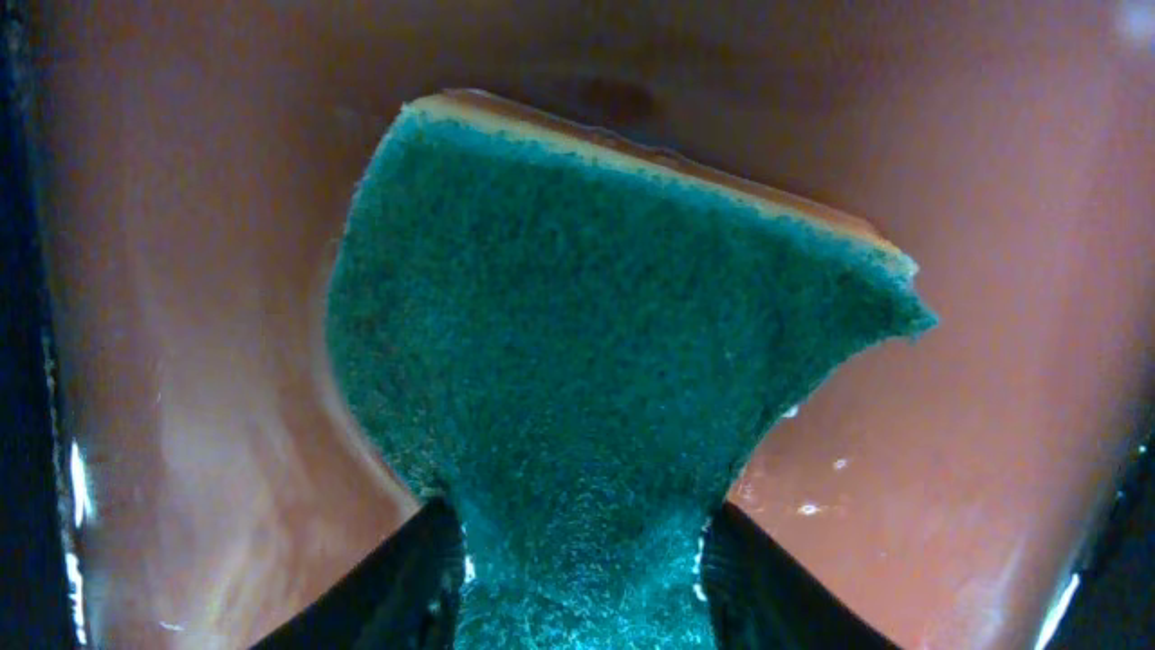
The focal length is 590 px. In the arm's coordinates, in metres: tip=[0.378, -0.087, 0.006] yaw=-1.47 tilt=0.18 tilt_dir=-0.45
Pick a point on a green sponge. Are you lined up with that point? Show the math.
Green sponge: at (596, 309)
Going straight down, the gripper lands at: (576, 532)
Gap right in the picture ≈ 0.002 m
Gap up in the picture ≈ 0.040 m
Picture right, in the arm's axes = (cos(yaw), sin(yaw)) = (cos(-1.47), sin(-1.47)) = (0.101, -0.995)
Picture up, in the arm's axes = (-sin(yaw), cos(yaw)) = (0.995, 0.101)
Move = gap right * picture right + gap up * picture up = 0.002 * (0.101, -0.995) + 0.040 * (0.995, 0.101) = (0.040, 0.002) m
Goal = tip + move = (0.378, -0.087) + (0.040, 0.002) = (0.418, -0.085) m
Length of the move = sqrt(0.040^2 + 0.002^2) = 0.040 m
Lined up (within 0.02 m)? 0.040 >= 0.02, so no
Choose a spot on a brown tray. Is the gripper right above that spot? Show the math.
Brown tray: at (1011, 235)
Going straight down, the gripper lands at: (576, 532)
Gap right in the picture ≈ 0.069 m
Gap up in the picture ≈ 0.047 m
Picture right, in the arm's axes = (cos(yaw), sin(yaw)) = (cos(-1.47), sin(-1.47)) = (0.101, -0.995)
Picture up, in the arm's axes = (-sin(yaw), cos(yaw)) = (0.995, 0.101)
Move = gap right * picture right + gap up * picture up = 0.069 * (0.101, -0.995) + 0.047 * (0.995, 0.101) = (0.054, -0.064) m
Goal = tip + move = (0.378, -0.087) + (0.054, -0.064) = (0.432, -0.151) m
Length of the move = sqrt(0.054^2 + (-0.064)^2) = 0.084 m
Lined up (within 0.02 m)? 0.084 >= 0.02, so no
